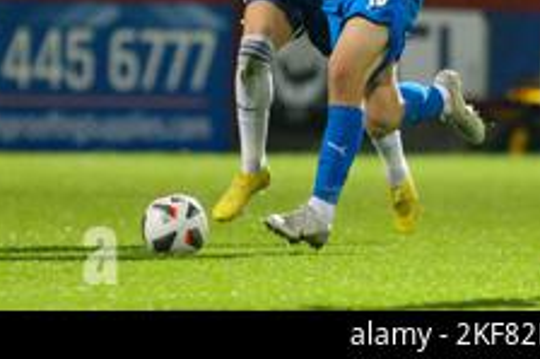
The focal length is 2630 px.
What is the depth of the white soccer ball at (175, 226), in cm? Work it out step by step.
Edge pixels: (141, 224), (209, 224)
Physical size ~ 25.5 cm
Size in the image = 209 - 141 = 68 px
Distance = focal length * physical size / size in the image = 2630 * 25.5 / 68 = 986.2 cm
